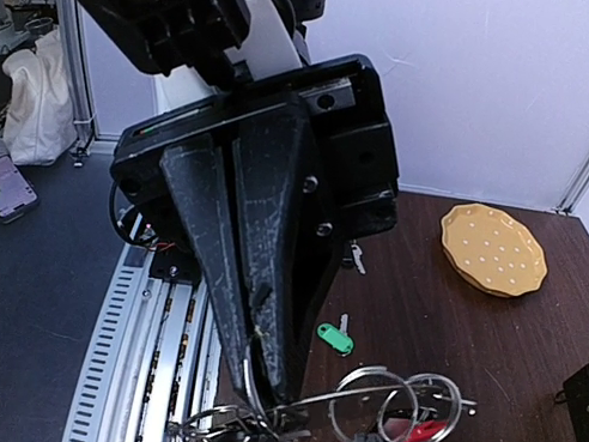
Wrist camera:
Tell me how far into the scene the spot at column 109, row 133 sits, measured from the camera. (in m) 0.705 m
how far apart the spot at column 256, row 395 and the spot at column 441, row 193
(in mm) 756 mm
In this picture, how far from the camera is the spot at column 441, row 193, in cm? 77.6 cm
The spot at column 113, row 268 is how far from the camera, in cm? 50.6 cm
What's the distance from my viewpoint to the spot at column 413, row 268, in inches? 22.6 in
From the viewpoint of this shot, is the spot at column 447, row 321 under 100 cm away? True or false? True
